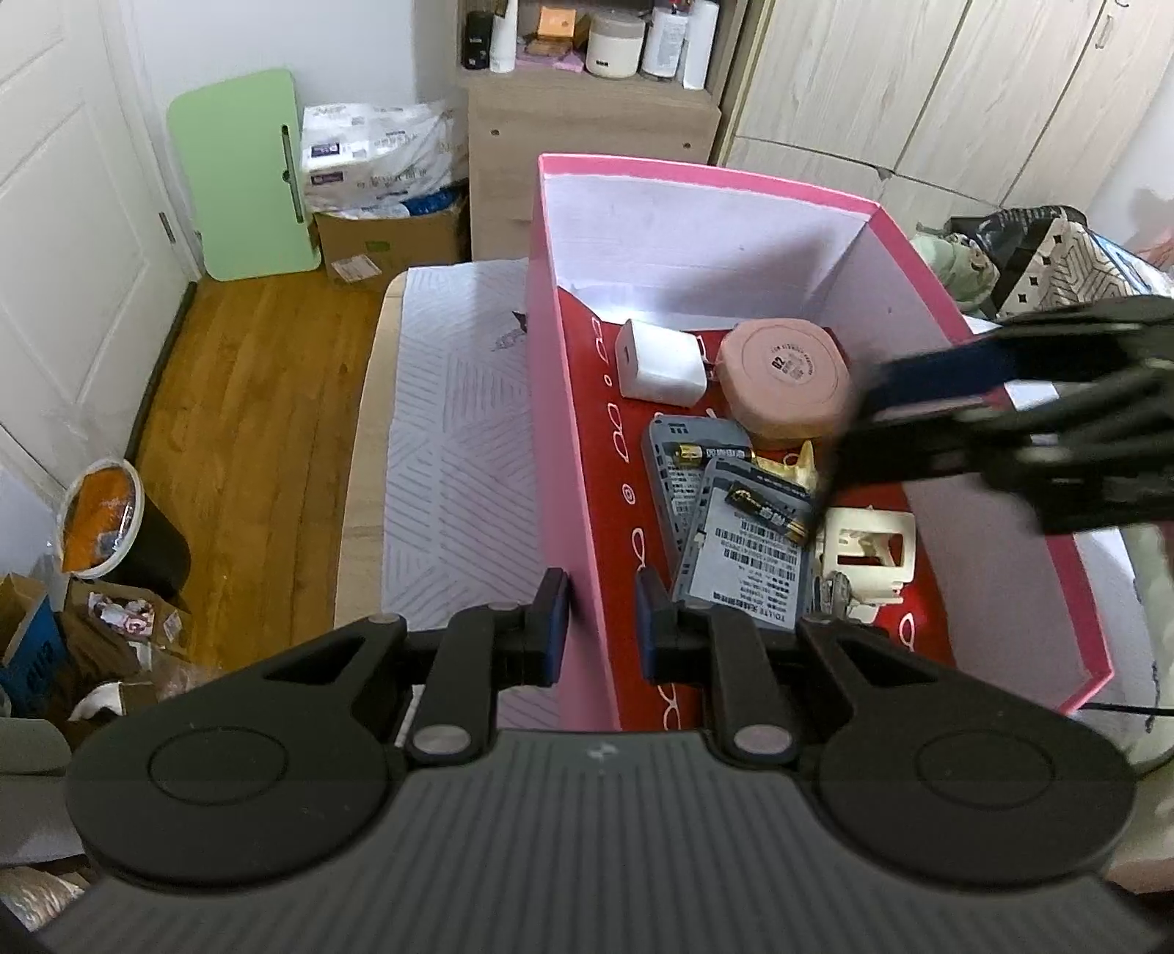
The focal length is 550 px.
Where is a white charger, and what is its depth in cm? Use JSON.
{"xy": [659, 362], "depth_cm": 27.9}
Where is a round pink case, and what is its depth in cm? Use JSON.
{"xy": [783, 380], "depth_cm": 28.2}
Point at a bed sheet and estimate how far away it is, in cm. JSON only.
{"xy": [455, 439], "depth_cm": 27.7}
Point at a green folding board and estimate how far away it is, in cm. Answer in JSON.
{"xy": [243, 176], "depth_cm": 106.3}
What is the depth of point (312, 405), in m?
1.107
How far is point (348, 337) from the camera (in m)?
1.214
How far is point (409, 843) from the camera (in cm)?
4.3
